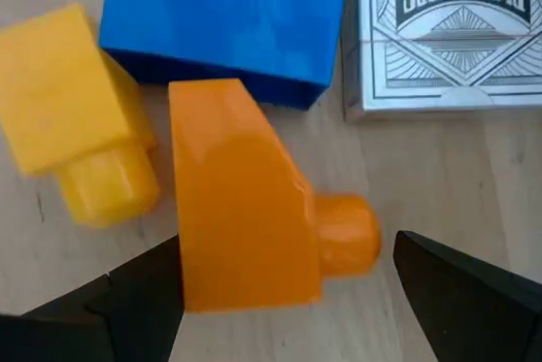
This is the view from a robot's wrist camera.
[request] What's the along-axis gap between the gripper tips and the white printed packet? Report lengths in centimeters. Number only.
[reply] 1.7
[request] In this picture, the white printed packet is left of the gripper or right?
[reply] right
[request] Give me the fingertip distance to the yellow brick at (65, 107). Report lengths in centimeters. Number only.
[reply] 7.7
[request] what correction lines the end effector up with the orange brick at (240, 196)? horizontal and vertical
Report lengths in centimeters. Number only. Positive means right and down.
[reply] (-1.6, -2.4)
[request] The blue brick at (224, 42): offset from the fingertips, in the hand frame? Report lengths in centimeters. Number only. Positive means right and down and forward.
[reply] (-2.0, -6.1, 0.1)
[request] Gripper-frame vertical error to the white printed packet? Report lengths in centimeters. Number only. Use signs: + is down.
[reply] -5.9
